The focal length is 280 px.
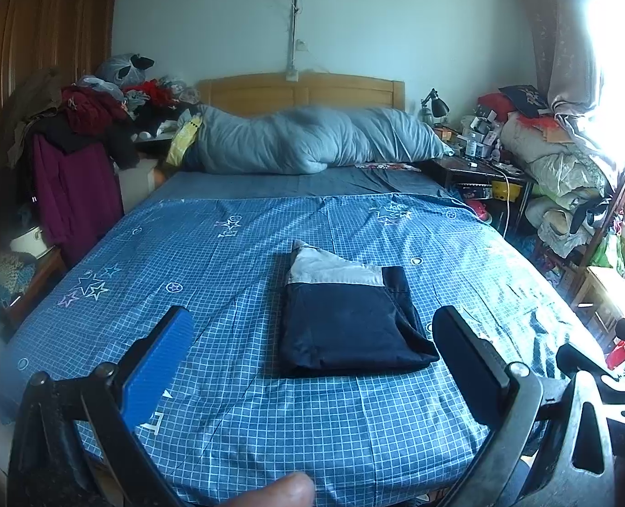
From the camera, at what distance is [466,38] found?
1.55 m

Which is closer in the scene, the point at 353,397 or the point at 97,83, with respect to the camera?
the point at 353,397

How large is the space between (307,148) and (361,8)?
128.6 cm

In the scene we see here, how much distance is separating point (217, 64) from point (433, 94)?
1667 mm

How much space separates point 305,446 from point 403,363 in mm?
203

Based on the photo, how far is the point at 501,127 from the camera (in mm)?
1592

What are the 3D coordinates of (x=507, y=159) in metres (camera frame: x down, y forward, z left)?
(-0.648, 1.576, -1.393)

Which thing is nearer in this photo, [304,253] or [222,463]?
[222,463]

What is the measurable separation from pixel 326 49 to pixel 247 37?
0.60 metres

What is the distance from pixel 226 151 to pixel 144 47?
133.6cm

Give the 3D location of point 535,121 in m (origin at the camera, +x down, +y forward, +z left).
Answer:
(-0.878, 1.321, -1.534)

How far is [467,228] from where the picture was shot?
2.943ft

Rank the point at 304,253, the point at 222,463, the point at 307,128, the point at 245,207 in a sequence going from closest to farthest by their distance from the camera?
the point at 222,463, the point at 304,253, the point at 245,207, the point at 307,128

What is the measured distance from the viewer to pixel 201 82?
1.73 metres

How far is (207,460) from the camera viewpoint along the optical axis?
0.29 metres

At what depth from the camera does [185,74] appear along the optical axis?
168.2 cm

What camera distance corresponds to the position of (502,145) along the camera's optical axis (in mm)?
1590

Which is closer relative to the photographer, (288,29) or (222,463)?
(222,463)

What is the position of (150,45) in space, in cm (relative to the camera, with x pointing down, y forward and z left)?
(-161.8, 149.5, 128.1)

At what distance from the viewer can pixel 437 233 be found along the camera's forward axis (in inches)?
33.95

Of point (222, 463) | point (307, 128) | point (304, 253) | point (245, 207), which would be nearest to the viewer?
point (222, 463)

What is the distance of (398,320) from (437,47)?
2244 mm

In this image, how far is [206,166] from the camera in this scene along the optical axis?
1516 mm
